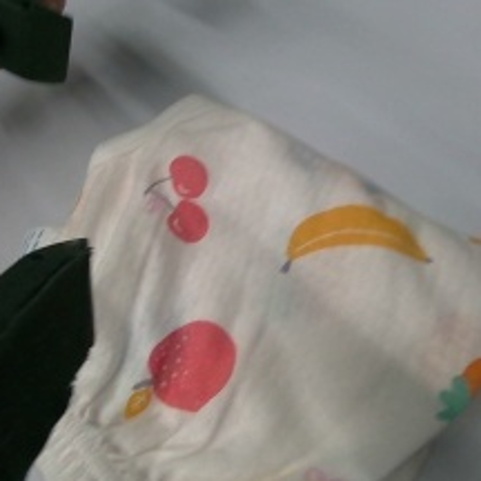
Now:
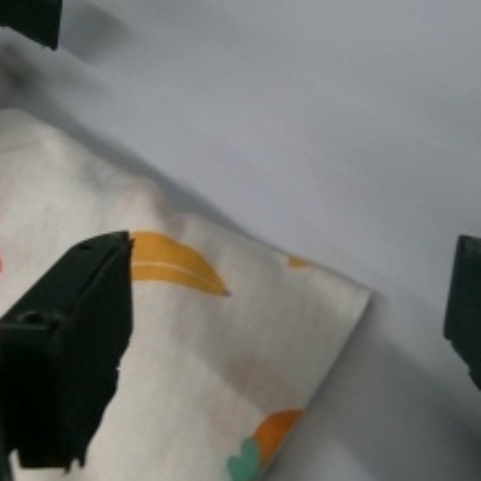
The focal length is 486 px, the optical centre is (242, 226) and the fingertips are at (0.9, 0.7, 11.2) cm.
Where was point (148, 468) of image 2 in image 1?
[362, 399]
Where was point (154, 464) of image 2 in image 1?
[368, 395]
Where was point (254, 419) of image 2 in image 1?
[462, 361]
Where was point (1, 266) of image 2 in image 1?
[207, 228]
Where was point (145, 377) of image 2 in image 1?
[359, 324]
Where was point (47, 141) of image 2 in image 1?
[249, 124]
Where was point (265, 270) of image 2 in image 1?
[459, 244]
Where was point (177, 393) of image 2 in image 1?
[389, 338]
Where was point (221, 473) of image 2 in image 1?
[436, 402]
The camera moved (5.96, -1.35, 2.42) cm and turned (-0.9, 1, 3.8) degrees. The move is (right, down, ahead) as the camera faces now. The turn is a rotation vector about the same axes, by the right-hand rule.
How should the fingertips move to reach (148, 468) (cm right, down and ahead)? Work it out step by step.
In image 1: (362, 399)
Lens distortion: small
Corrected for the turn = (362, 399) rotated by (0.9, -1, -3.8) degrees = (363, 382)
Parallax in x = 363 - 148 = 215 px
Pixels from centre = 363 - 242 = 121 px
Depth = (focal length × move right - pixels from centre × move ahead) / parallax = (486 × 5.96 - 121 × 2.42) / 215 = (2896.56 - 292.82) / 215 = 2603.74 / 215 = 12.1 cm
Right of the camera = (x - centre x) × depth / focal length = (148 - 242) × 12.1 / 486 = -2.3 cm
Down from the camera = (y - centre y) × depth / focal length = (468 - 226) × 12.1 / 486 = 6.0 cm
From the fingertips = (right, down, depth) - fingertips = (-2.3, 6.0, 12.1) - (0.9, 0.7, 11.2) = (-3.2, 5.3, 0.9) cm
Would closing now pinch that exact spot? no
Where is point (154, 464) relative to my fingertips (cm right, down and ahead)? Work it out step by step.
In image 1: (368, 395)
Lens distortion: small
Corrected for the turn = (368, 395) rotated by (0.9, -1, -3.8) degrees = (369, 377)
Parallax in x = 369 - 154 = 215 px
Pixels from centre = 369 - 242 = 127 px
Depth = (focal length × move right - pixels from centre × move ahead) / parallax = (486 × 5.96 - 127 × 2.42) / 215 = (2896.56 - 307.34) / 215 = 2589.22 / 215 = 12.0 cm
Right of the camera = (x - centre x) × depth / focal length = (154 - 242) × 12.0 / 486 = -2.2 cm
Down from the camera = (y - centre y) × depth / focal length = (464 - 226) × 12.0 / 486 = 5.9 cm
From the fingertips = (right, down, depth) - fingertips = (-2.2, 5.9, 12.0) - (0.9, 0.7, 11.2) = (-3.1, 5.2, 0.8) cm
Would closing now pinch that exact spot? no
